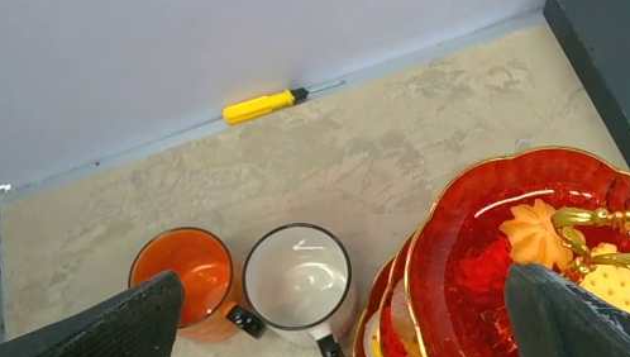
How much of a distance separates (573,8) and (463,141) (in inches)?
7.88

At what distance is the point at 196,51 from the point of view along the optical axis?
56.9cm

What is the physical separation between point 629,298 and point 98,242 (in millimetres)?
505

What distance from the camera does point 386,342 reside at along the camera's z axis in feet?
1.19

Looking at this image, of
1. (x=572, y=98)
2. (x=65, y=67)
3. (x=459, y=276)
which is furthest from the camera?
(x=572, y=98)

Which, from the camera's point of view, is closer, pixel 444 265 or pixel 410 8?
pixel 444 265

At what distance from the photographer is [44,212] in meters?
0.62

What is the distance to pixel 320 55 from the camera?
62.2 cm

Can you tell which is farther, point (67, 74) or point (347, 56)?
point (347, 56)

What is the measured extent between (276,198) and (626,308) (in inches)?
14.99

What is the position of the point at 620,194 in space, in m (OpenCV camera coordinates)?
(0.167, 0.008, 0.278)

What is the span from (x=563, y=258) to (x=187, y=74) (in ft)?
1.44

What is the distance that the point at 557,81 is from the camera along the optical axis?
1.953ft

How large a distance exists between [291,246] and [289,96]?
0.717 feet

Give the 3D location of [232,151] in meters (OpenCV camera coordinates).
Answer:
(-0.089, -0.030, 0.617)

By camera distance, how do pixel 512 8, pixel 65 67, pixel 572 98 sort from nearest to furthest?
pixel 65 67, pixel 572 98, pixel 512 8

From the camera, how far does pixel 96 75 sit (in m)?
0.56

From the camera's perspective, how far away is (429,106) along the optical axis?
1.985 feet

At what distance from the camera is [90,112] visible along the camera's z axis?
59.6cm

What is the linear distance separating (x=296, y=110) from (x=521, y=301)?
0.51 meters

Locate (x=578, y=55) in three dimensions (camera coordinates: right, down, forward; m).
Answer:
(0.295, -0.138, 0.576)

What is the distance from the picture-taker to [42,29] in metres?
0.50
